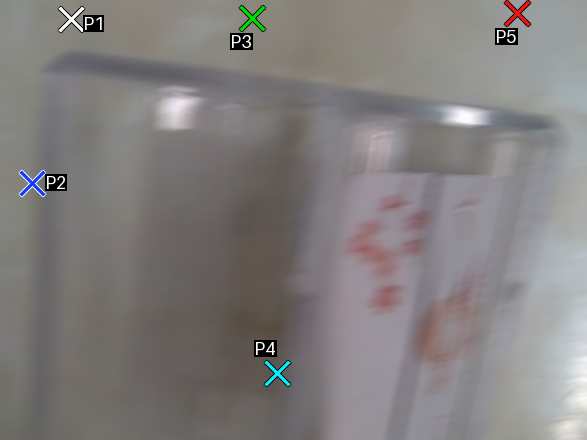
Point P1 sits 0.13 m from the camera.
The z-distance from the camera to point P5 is 0.13 m.
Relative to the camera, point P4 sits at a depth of 0.14 m.
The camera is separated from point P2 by 0.13 m.
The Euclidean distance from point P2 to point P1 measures 0.04 m.
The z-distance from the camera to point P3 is 0.13 m.
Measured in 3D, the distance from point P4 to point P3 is 0.08 m.
